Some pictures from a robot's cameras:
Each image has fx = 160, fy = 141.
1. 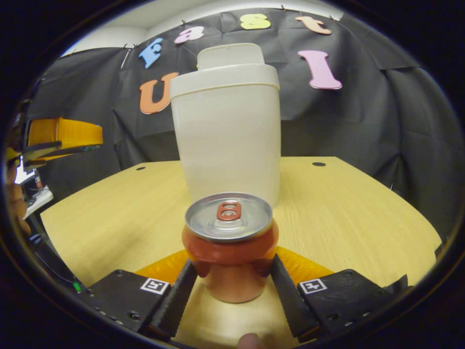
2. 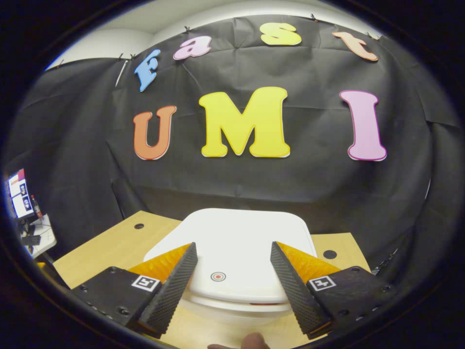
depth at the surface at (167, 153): 70 cm.
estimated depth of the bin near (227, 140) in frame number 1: 25 cm.
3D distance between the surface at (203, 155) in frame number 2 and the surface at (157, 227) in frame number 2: 46 cm.
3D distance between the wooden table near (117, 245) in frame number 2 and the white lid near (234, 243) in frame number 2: 66 cm.
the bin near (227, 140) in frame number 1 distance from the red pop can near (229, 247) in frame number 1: 20 cm.
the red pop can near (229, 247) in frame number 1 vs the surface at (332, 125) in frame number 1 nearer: The red pop can near (229, 247) in frame number 1.
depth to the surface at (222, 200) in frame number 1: 11 cm.
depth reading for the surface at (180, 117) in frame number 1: 25 cm.
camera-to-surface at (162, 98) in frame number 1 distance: 78 cm.
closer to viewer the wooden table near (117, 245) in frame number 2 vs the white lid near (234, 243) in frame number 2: The white lid.
